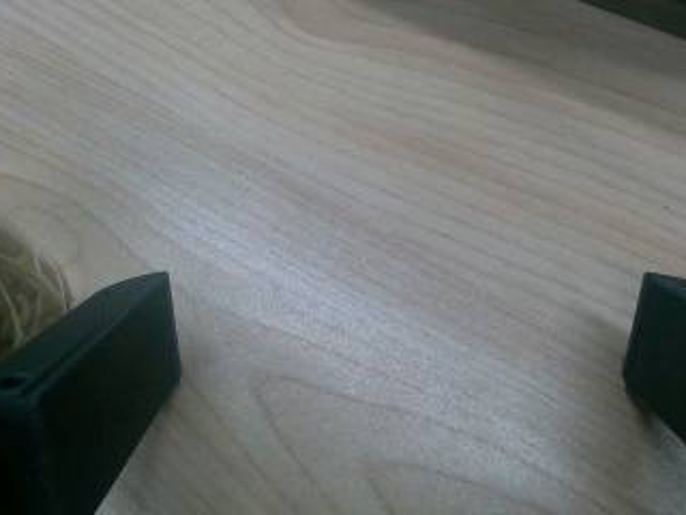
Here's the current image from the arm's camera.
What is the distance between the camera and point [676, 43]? 12 cm.
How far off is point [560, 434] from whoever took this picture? 8 cm.
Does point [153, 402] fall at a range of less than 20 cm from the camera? Yep.
